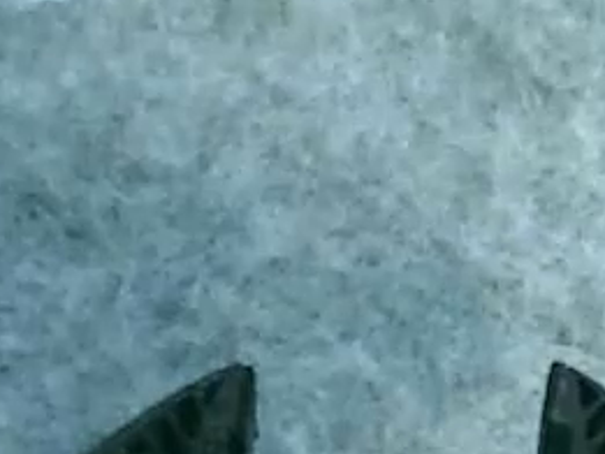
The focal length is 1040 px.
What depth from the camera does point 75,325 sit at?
131mm

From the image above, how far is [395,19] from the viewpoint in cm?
13.7

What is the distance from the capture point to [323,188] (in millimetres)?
134

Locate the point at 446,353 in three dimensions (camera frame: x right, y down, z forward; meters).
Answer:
(0.019, 0.016, 0.135)

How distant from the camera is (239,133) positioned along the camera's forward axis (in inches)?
5.27

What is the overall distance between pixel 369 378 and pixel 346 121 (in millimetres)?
33

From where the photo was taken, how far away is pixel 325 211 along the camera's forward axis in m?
0.134

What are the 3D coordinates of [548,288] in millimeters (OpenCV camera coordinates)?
(32, 8, 136)

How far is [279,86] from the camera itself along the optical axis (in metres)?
0.135

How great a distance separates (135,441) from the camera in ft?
0.359

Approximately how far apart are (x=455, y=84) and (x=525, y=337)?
0.035m

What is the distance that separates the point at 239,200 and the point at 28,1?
0.036 m

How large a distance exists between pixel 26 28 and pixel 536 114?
0.219ft

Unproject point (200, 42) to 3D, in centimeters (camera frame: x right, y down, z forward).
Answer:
(-1.3, -2.4, 13.4)

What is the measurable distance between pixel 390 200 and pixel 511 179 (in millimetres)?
16

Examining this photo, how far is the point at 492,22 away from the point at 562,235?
0.030m

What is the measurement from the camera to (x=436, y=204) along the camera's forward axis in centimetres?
13.6

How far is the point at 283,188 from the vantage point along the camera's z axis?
13.4 centimetres
